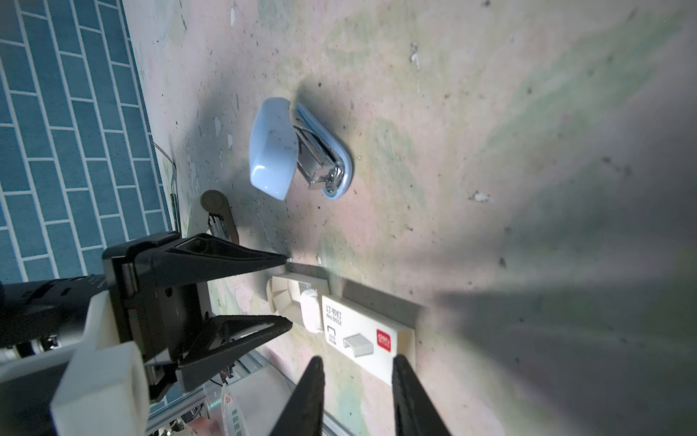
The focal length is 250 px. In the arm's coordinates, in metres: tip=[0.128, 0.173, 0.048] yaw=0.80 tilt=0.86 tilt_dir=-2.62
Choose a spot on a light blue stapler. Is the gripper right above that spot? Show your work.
Light blue stapler: at (294, 151)
Going straight down, the gripper lands at: (393, 337)
Error right in the image ≈ -0.043 m
Error up in the image ≈ 0.076 m
Image right, in the arm's axes = (cos(yaw), sin(yaw)) = (cos(0.80), sin(0.80)) = (0.697, 0.717)
Image up, in the arm's axes = (-sin(yaw), cos(yaw)) = (-0.717, 0.697)
Move = error right × image right + error up × image up = -0.043 × (0.697, 0.717) + 0.076 × (-0.717, 0.697) = (-0.084, 0.022) m
New position = tip + move = (0.128, 0.173) + (-0.084, 0.022) = (0.044, 0.195) m
Length of the move = √((-0.084)² + 0.022²) = 0.087 m
Lined up (within 0.02 m)? 0.087 ≥ 0.02, so no
